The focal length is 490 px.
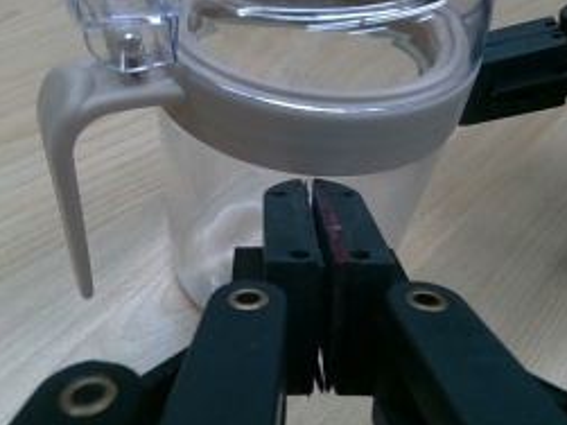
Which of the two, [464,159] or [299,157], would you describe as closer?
[299,157]

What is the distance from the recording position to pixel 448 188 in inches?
8.61

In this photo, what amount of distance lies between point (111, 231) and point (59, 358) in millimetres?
51

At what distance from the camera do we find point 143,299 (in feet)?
0.542

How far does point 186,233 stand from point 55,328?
0.176 ft

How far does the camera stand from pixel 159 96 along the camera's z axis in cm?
9.2

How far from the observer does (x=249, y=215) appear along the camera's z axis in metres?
0.119

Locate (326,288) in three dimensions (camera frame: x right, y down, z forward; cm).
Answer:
(0.7, 1.2, 8.0)

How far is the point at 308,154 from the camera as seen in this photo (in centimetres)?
9.6

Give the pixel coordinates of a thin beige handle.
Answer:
(64, 166)

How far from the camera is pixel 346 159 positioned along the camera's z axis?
0.320 ft

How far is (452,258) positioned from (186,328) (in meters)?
0.104

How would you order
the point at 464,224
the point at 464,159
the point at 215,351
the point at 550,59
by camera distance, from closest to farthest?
the point at 215,351
the point at 550,59
the point at 464,224
the point at 464,159

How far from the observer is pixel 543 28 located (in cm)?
14.9

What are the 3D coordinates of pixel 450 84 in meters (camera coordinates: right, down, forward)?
(0.035, -0.027, 0.103)

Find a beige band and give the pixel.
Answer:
[324, 120]

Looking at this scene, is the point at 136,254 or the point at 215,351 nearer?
the point at 215,351

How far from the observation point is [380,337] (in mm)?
77
